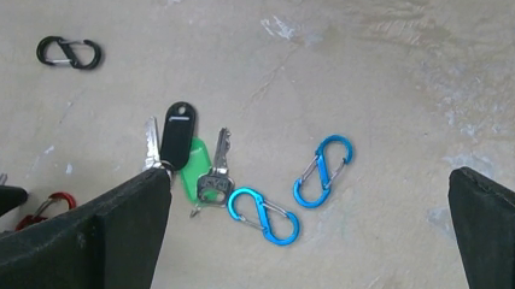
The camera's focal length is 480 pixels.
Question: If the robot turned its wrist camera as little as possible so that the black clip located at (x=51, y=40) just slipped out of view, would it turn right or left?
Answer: right

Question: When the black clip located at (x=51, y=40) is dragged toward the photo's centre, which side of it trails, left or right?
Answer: left

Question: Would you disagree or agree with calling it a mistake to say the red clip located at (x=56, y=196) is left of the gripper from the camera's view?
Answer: disagree

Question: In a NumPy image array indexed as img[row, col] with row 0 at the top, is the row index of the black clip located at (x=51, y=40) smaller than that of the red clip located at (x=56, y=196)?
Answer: yes

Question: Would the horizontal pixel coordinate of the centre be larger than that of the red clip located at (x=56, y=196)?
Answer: yes

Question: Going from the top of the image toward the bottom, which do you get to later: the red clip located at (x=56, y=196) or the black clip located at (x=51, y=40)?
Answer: the red clip

